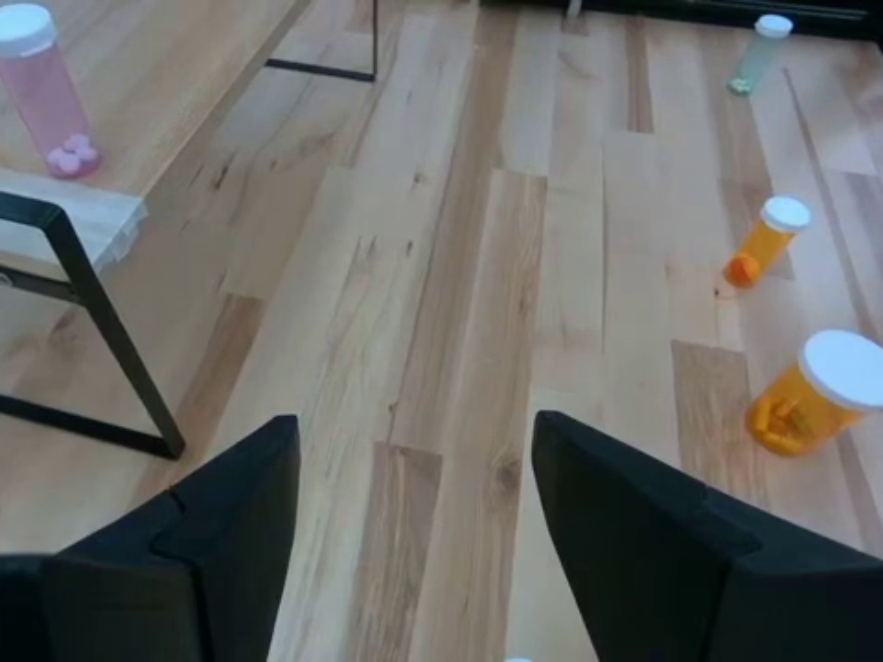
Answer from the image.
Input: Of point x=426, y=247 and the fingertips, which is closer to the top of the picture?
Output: Point x=426, y=247 is nearer the top of the picture than the fingertips.
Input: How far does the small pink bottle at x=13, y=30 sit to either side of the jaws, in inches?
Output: Seen from the wrist camera, the small pink bottle at x=13, y=30 is offset from the fingertips by 5.2 inches to the left.
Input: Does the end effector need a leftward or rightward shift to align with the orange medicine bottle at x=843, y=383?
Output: The lateral correction needed for the orange medicine bottle at x=843, y=383 is to the right.
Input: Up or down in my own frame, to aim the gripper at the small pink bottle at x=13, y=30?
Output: In the tool frame, pointing straight at the small pink bottle at x=13, y=30 requires the gripper to move up.
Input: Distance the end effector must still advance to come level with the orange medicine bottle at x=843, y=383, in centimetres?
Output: The fingertips would come level with the orange medicine bottle at x=843, y=383 after a forward move of 17.1 centimetres.
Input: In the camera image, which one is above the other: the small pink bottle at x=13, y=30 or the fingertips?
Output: The small pink bottle at x=13, y=30 appears above the fingertips in the camera image.
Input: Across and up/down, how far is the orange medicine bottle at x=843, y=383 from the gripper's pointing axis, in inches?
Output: The sideways and vertical offset from the gripper's axis to the orange medicine bottle at x=843, y=383 is 9.0 inches to the right and 2.6 inches down.
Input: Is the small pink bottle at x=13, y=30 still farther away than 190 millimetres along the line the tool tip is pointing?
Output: No.
